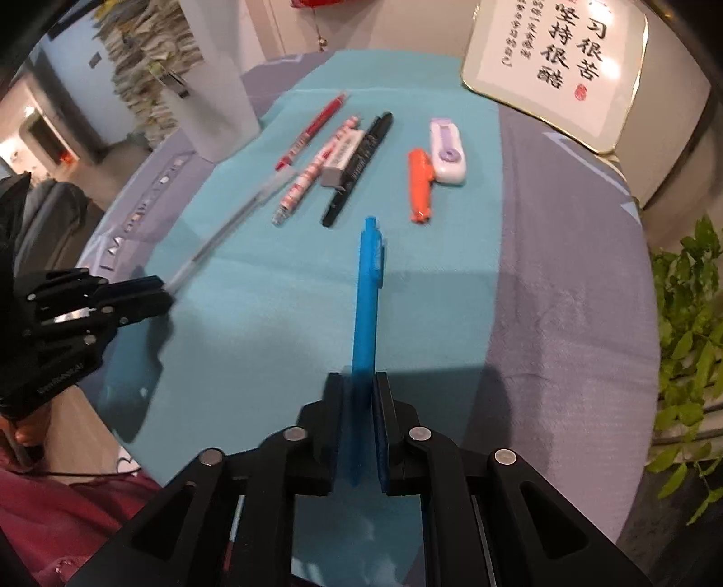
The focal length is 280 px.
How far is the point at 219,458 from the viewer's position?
0.06m

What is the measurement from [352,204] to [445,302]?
88 millimetres

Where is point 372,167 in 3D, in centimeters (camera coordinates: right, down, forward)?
(0.9, -10.4, 18.7)

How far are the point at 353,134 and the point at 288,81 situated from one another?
217 millimetres

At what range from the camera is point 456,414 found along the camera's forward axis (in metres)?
0.12

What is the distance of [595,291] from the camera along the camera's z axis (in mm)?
132

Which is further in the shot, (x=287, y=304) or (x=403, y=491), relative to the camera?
(x=287, y=304)

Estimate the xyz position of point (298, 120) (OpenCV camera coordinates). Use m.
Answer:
(-0.061, -0.189, 0.229)

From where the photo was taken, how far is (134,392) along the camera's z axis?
5.59 inches

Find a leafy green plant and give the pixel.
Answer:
(692, 325)

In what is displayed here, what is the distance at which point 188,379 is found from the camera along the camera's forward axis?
0.14m

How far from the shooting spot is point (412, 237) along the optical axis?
160mm

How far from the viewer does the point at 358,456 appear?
0.12m

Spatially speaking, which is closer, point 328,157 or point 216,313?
point 216,313

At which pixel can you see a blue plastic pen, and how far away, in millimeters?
(368, 307), 137 millimeters

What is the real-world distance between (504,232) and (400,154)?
9.9 cm

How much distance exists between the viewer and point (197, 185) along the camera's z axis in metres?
0.21

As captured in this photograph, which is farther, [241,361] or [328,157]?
[328,157]

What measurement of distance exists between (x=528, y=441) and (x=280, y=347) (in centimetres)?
14.0
